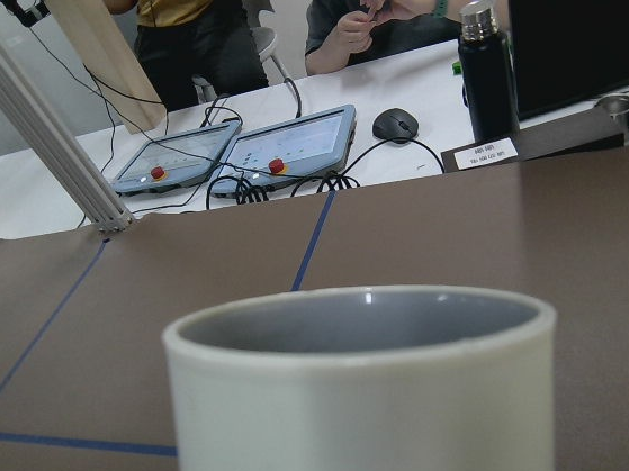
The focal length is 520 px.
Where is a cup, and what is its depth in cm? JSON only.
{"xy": [362, 427], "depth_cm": 9.5}
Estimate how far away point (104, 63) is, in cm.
140.4
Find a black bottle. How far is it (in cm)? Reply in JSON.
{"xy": [488, 69], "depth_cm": 73.9}
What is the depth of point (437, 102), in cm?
103.5
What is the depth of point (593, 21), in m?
0.58
